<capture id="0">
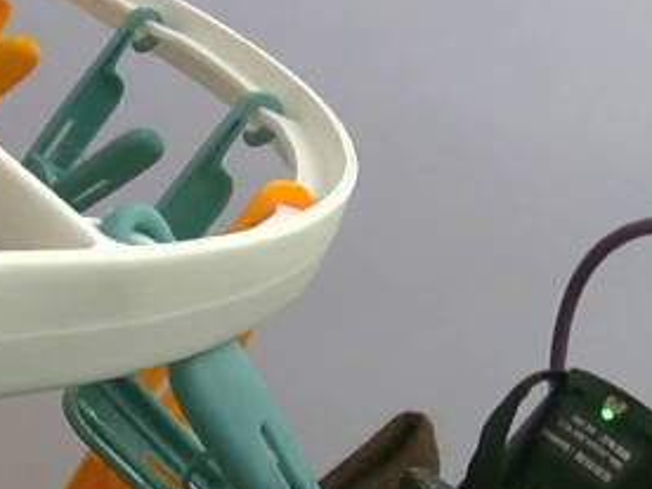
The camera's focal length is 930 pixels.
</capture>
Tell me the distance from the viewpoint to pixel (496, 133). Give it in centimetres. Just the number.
87.7
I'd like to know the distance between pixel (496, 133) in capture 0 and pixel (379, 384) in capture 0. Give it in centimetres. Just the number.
24.6
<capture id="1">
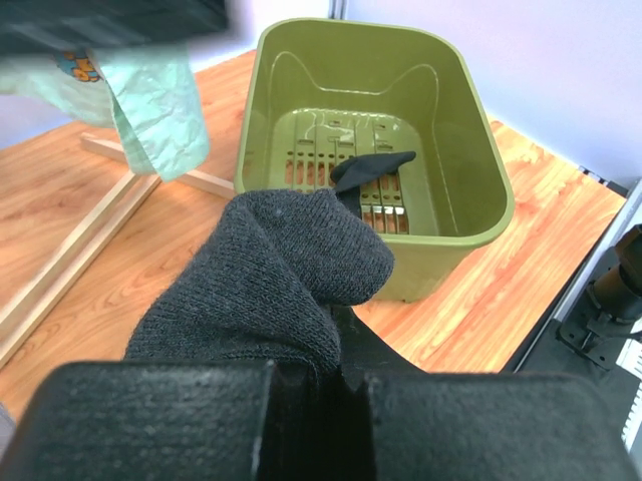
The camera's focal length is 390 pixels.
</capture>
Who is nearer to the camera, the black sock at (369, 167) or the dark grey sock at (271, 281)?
dark grey sock
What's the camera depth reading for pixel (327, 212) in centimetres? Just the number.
9.1
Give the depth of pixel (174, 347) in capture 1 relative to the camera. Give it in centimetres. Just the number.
7.6
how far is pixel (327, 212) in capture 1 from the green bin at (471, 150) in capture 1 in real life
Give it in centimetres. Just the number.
43.0
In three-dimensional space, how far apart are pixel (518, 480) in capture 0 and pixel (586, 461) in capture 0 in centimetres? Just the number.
2.4
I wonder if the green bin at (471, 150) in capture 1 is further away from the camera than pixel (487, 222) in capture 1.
Yes.
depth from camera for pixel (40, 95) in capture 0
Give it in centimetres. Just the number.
88.3
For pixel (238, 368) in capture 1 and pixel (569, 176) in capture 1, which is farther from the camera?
pixel (569, 176) in capture 1
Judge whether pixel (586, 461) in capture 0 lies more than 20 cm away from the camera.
Yes.
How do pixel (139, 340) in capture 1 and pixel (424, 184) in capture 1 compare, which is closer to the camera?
pixel (139, 340) in capture 1
